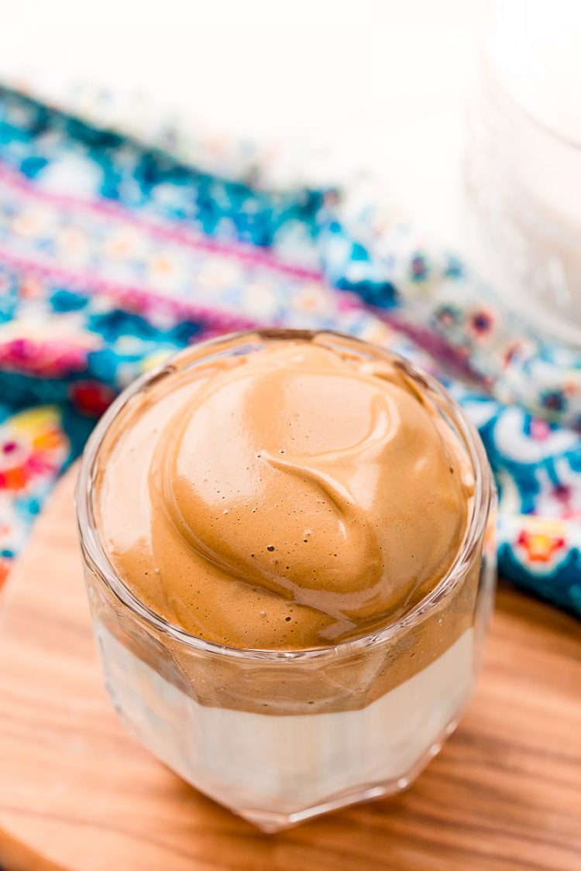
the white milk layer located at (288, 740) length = 7.0 centimeters.
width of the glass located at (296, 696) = 8.1 centimeters.
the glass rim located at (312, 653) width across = 8.5 centimeters.
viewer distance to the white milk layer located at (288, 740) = 35.1 centimeters.
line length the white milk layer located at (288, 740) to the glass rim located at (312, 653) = 3.2 centimeters.
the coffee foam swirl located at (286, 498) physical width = 7.6 centimeters.
